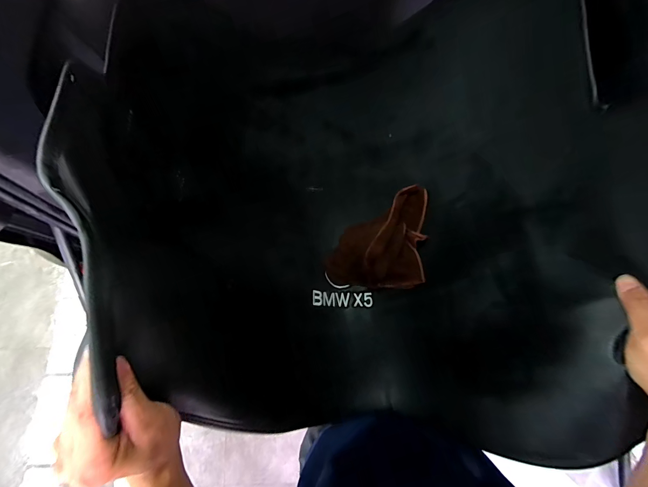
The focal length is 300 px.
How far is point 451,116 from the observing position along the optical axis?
2.126 ft

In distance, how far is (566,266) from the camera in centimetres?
35.4

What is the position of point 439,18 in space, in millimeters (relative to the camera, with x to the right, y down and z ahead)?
(299, -582, 774)

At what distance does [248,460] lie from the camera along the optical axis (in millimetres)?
1289

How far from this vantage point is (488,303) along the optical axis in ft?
1.535

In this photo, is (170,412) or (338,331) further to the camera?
(338,331)

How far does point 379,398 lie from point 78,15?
1108 mm

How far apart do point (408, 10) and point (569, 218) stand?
1256 millimetres

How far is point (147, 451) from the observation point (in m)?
0.226

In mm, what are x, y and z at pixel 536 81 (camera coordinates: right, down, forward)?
(349, -266, 492)

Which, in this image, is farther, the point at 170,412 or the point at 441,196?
the point at 441,196

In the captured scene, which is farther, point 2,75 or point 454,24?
point 454,24

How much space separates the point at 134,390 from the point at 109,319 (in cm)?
5.9

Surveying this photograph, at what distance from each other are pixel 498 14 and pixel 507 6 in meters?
0.016

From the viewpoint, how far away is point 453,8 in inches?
29.13

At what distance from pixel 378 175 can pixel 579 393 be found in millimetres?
554

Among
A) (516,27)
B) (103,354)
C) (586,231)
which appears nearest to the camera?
(103,354)

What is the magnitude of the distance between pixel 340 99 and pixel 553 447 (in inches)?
30.75

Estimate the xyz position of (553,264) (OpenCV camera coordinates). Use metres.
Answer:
(0.288, 0.027, 0.375)

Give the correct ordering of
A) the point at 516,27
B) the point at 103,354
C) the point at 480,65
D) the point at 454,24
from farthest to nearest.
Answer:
the point at 454,24, the point at 480,65, the point at 516,27, the point at 103,354

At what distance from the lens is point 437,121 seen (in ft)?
2.219

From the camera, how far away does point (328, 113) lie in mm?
793

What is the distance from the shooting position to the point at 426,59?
74.8 centimetres
